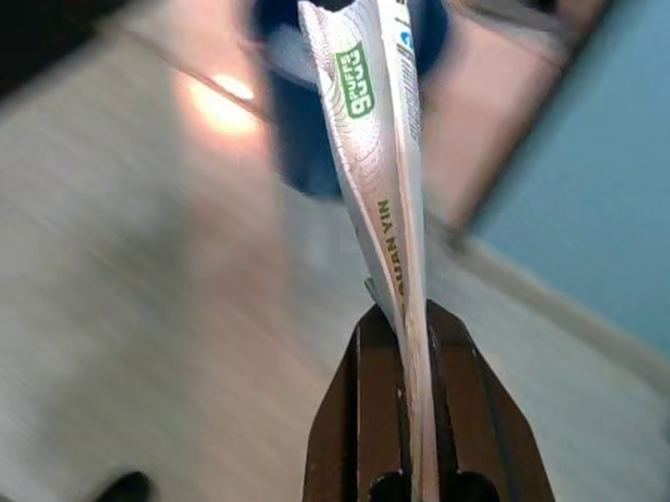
Give the 3D distance separating the point at (43, 381) and the point at (54, 172).
Answer: 33.5 centimeters.
camera to the point at (358, 340) distance pls
Answer: 8.4 centimeters.
Camera-wise, the point at (54, 172) or the point at (620, 486), which is closer?
Answer: The point at (620, 486).
Is the gap between the camera and the point at (5, 108) smaller than 51 centimeters?
Answer: No.
How much more distant from the viewpoint is the point at (270, 347) than the point at (471, 459)?
Answer: 70.9 centimeters.
Tell me the distance from the camera to the point at (43, 381).
Answer: 76.3 centimeters.
